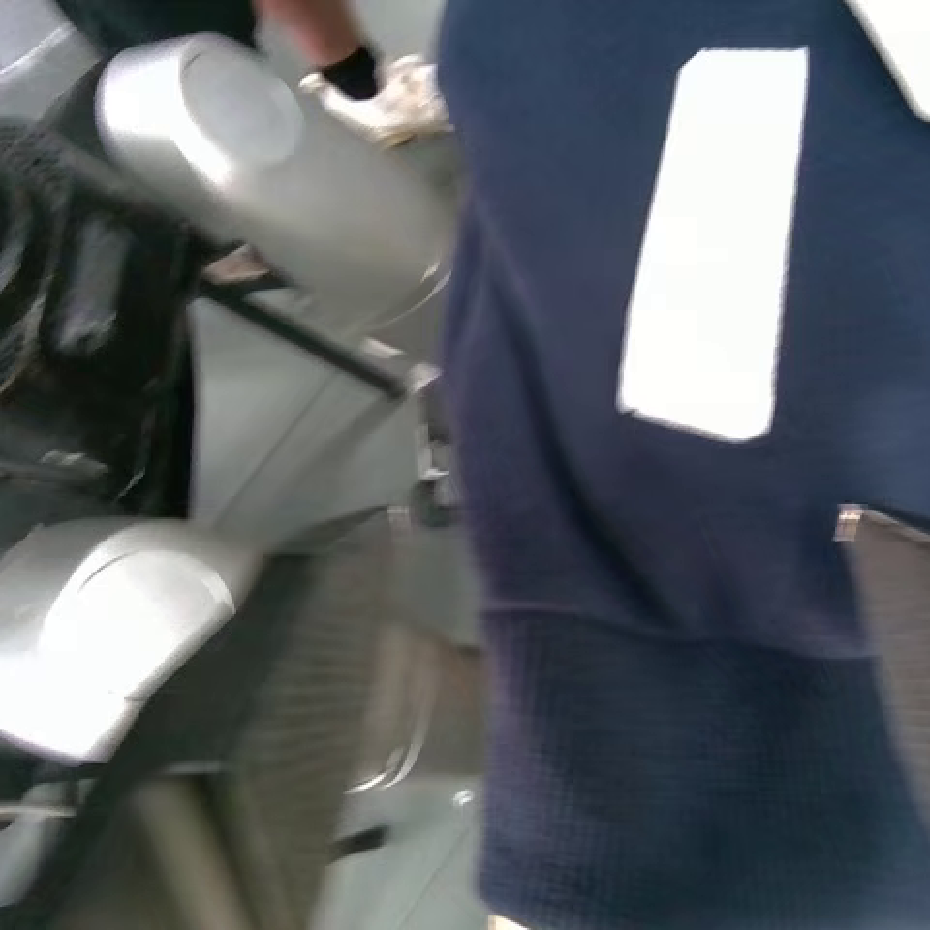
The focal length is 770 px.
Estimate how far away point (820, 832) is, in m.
0.10
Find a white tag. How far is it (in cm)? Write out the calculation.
Pixel: (713, 266)
Endpoints: (645, 232), (788, 247)
Span in the image = √((788 − 645)² + (247 − 232)²) = 144 px
True span ≈ 2.5 cm
Depth = focal length × true span / span in the image = 770 × 2.5 / 144 = 13.4 cm
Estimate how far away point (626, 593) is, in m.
0.12
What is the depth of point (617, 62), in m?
0.17
